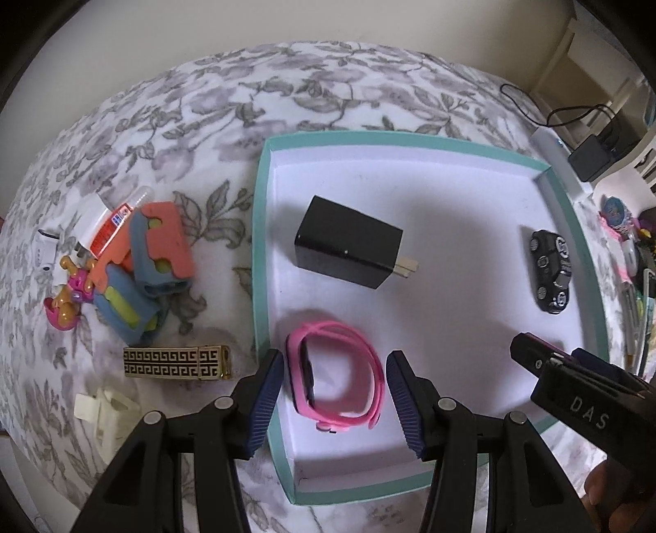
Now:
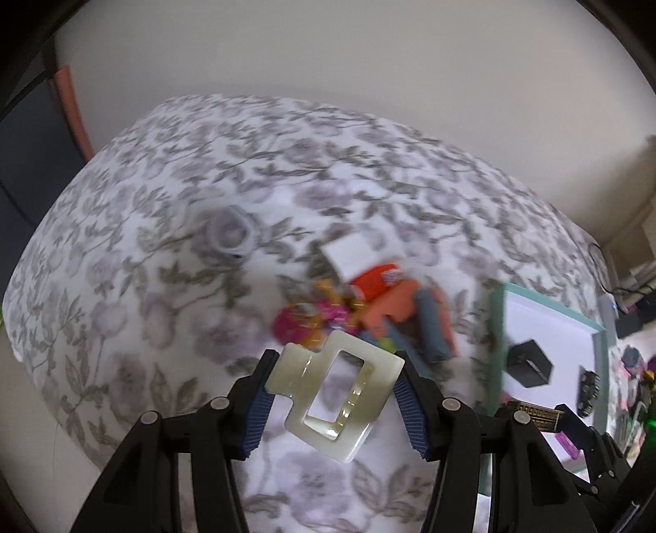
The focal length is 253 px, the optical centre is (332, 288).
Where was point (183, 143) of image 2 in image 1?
[36, 192]
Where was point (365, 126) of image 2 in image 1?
[161, 81]
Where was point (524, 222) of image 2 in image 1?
[360, 73]
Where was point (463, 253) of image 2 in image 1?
[231, 140]
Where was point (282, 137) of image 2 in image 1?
[90, 141]
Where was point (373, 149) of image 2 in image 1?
[159, 98]
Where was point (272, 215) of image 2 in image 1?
[68, 217]
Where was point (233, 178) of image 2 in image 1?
[55, 201]
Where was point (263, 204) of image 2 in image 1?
[64, 211]
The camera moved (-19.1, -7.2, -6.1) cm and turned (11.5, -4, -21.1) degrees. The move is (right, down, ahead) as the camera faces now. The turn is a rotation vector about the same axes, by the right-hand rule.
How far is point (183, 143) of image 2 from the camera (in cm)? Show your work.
In image 1: (36, 192)
Lens distortion: too large to triangulate
Depth by eye ≈ 32.7 cm
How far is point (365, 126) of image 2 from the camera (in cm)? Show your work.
In image 1: (161, 81)
Lens distortion: too large to triangulate
Depth by eye ≈ 38.3 cm
